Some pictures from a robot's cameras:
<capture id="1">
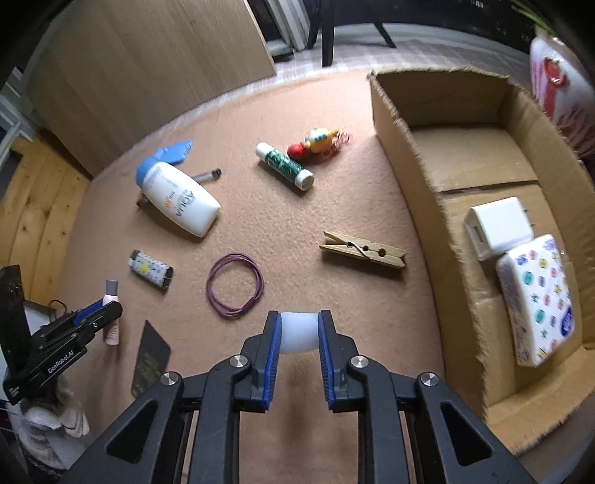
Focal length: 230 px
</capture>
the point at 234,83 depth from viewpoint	12 in.
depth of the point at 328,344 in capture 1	4 in.
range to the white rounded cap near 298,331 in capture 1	5 in.
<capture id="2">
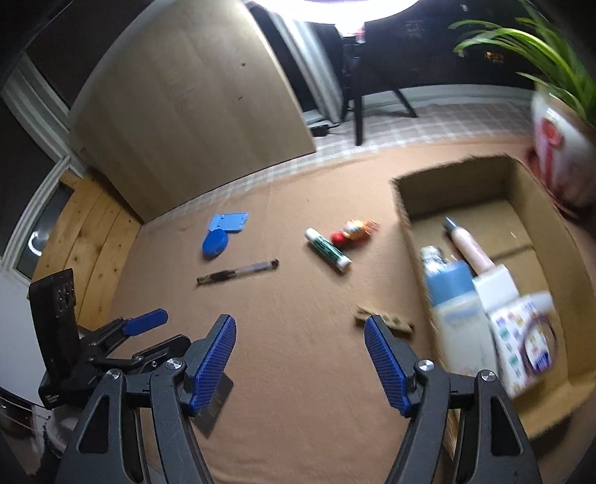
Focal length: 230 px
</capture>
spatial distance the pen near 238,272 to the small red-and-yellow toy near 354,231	7 in.
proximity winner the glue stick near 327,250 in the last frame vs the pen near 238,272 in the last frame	The glue stick.
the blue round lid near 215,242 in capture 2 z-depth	14 in.
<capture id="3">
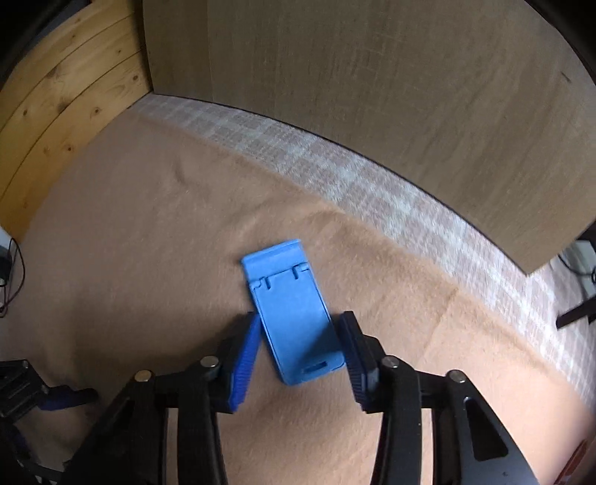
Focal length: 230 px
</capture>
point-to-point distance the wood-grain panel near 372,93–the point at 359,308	6 in.
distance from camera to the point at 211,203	6 in.
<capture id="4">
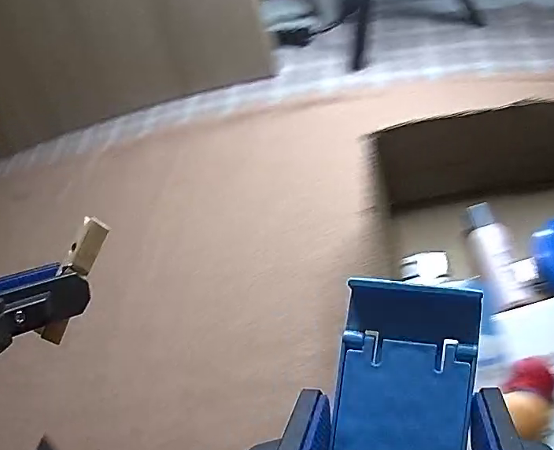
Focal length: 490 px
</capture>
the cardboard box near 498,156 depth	11 in.
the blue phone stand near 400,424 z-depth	4 in.
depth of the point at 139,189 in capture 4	17 in.
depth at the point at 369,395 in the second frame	7 in.
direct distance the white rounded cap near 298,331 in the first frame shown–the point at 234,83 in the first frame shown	15 in.
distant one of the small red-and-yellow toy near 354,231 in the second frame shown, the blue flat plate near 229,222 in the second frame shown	The blue flat plate.
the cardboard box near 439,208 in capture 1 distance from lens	4 in.
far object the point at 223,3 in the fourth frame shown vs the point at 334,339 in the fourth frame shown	The point at 223,3 in the fourth frame shown.
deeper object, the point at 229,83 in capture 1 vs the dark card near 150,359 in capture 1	The point at 229,83 in capture 1.
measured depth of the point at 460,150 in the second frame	10 in.
